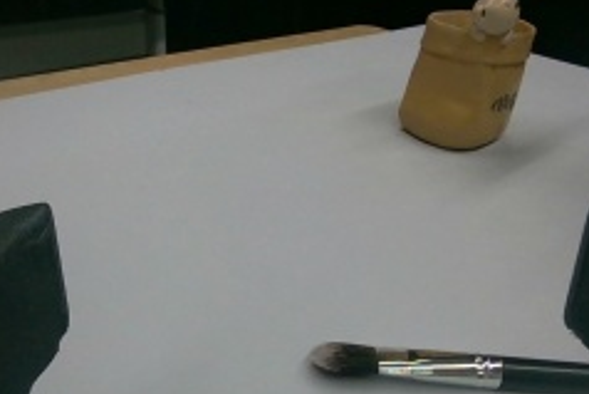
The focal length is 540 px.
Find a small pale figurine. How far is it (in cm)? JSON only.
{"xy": [498, 11], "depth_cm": 32.4}
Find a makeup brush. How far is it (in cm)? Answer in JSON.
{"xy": [468, 370], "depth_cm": 19.7}
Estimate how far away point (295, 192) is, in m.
0.312
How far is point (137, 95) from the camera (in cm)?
41.6
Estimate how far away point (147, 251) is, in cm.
25.4
